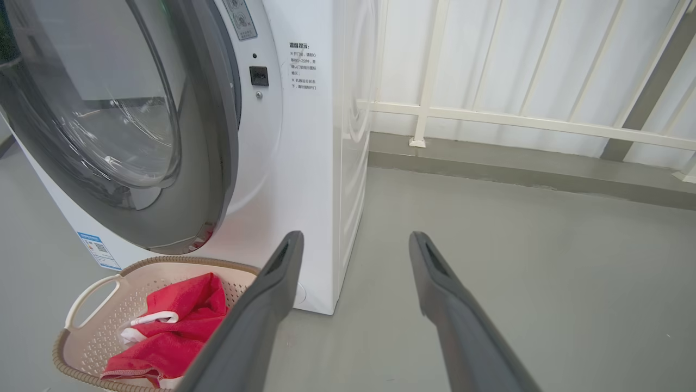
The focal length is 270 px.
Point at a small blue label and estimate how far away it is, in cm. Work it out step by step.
Position in the image: (97, 251)
Endpoints: (86, 233), (112, 269)
Apparent size = √((112 - 86)² + (269 - 233)²) = 44 px
True size ≈ 10.8 cm
Distance from the camera = focal length · true size / apparent size = 270 · 10.8 / 44 = 66.3 cm
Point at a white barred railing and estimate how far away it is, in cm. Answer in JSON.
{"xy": [489, 120], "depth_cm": 112.7}
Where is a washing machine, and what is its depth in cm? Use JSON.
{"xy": [310, 162], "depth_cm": 36.5}
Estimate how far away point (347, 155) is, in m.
0.447
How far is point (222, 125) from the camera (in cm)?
24.7
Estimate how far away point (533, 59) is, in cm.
102.7
